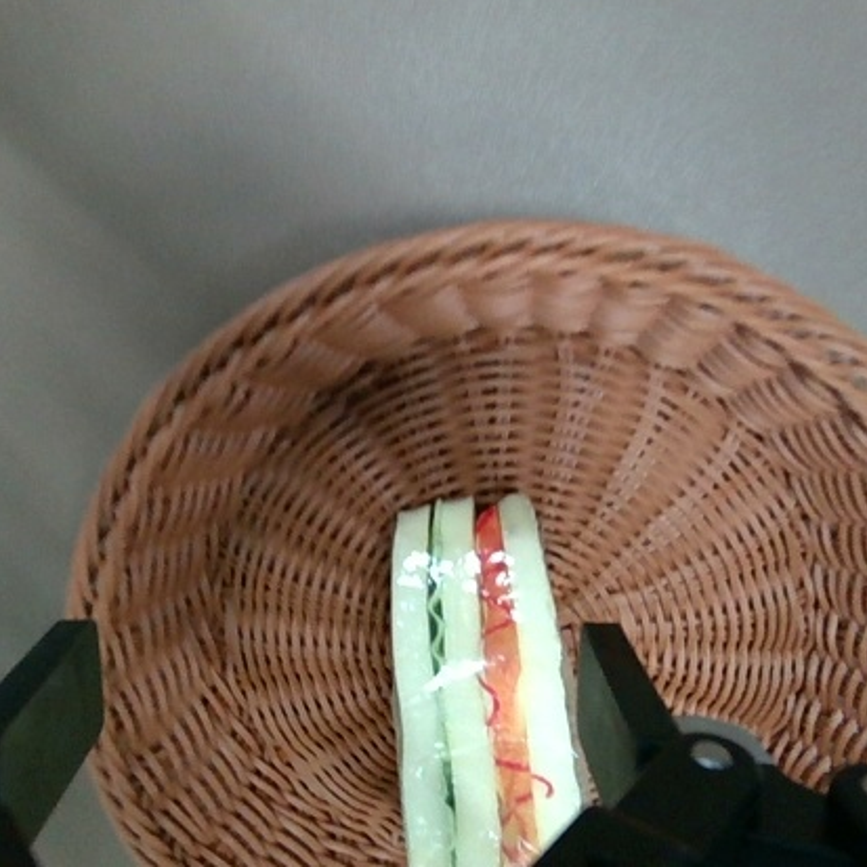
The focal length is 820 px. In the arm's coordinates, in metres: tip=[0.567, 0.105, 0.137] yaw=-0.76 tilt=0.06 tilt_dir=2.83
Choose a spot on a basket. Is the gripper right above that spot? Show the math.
Basket: at (739, 467)
Going straight down, the gripper lands at: (388, 458)
Offset right in the picture ≈ 0.120 m
Offset up in the picture ≈ -0.003 m
Picture right, in the arm's axes = (cos(yaw), sin(yaw)) = (cos(-0.76), sin(-0.76)) = (0.725, -0.689)
Picture up, in the arm's axes = (-sin(yaw), cos(yaw)) = (0.689, 0.725)
Move = offset right × picture right + offset up × picture up = 0.120 × (0.725, -0.689) + (-0.003) × (0.689, 0.725) = (0.085, -0.085) m
Target = tip + move = (0.567, 0.105) + (0.085, -0.085) = (0.652, 0.020) m
Distance to move = √(0.085² + (-0.085)²) = 0.120 m
Lined up (within 0.02 m)? 0.120 ≥ 0.02, so no
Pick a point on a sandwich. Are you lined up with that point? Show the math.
Sandwich: at (481, 700)
Going straight down, the gripper lands at: (388, 458)
Offset right in the picture ≈ 0.030 m
Offset up in the picture ≈ -0.056 m
Picture right, in the arm's axes = (cos(yaw), sin(yaw)) = (cos(-0.76), sin(-0.76)) = (0.725, -0.689)
Picture up, in the arm's axes = (-sin(yaw), cos(yaw)) = (0.689, 0.725)
Move = offset right × picture right + offset up × picture up = 0.030 × (0.725, -0.689) + (-0.056) × (0.689, 0.725) = (-0.017, -0.061) m
Target = tip + move = (0.567, 0.105) + (-0.017, -0.061) = (0.550, 0.044) m
Distance to move = √((-0.017)² + (-0.061)²) = 0.063 m
Lined up (within 0.02 m)? 0.063 ≥ 0.02, so no
